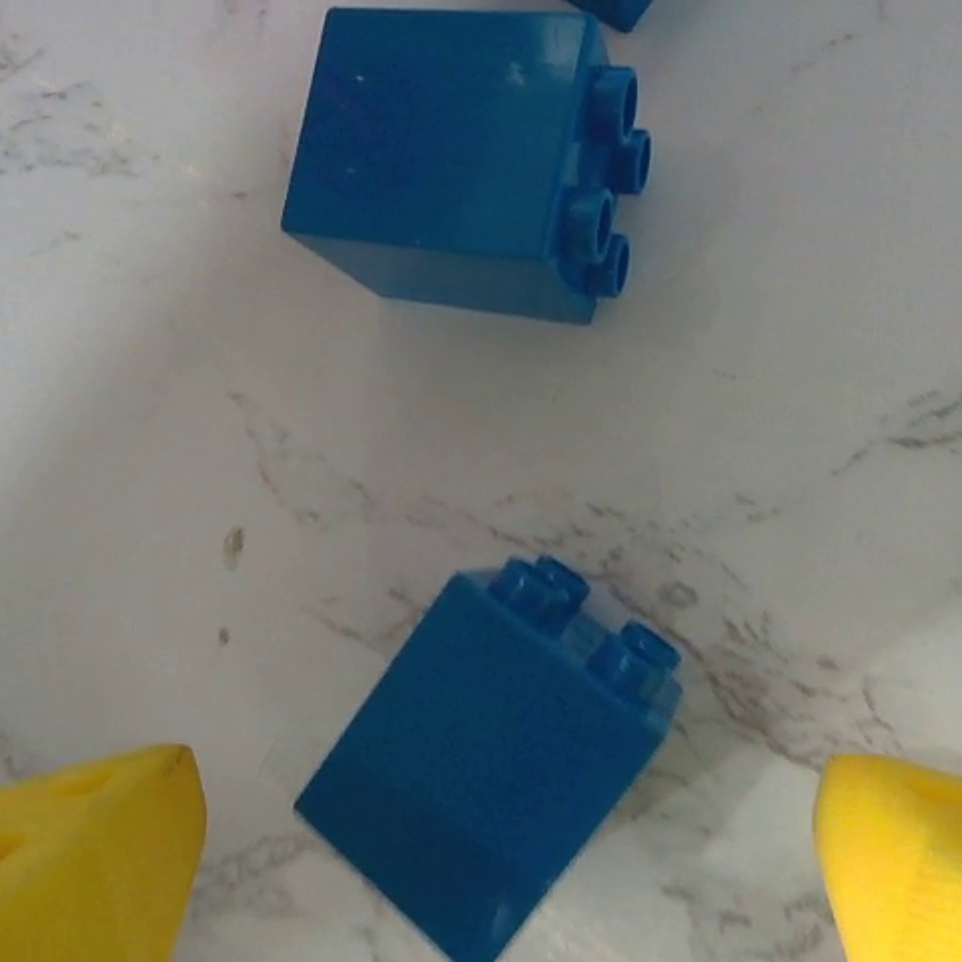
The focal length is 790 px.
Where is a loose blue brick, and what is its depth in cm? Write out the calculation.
Pixel: (496, 772)
Opposite edges: (383, 892), (593, 611)
Size in the image = √((593 - 383)² + (892 - 611)²) = 351 px
True size ≈ 4.5 cm
Depth = focal length × true size / size in the image = 790 × 4.5 / 351 = 10.1 cm
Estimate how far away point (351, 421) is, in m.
0.137
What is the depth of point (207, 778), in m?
0.141
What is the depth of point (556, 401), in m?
0.126
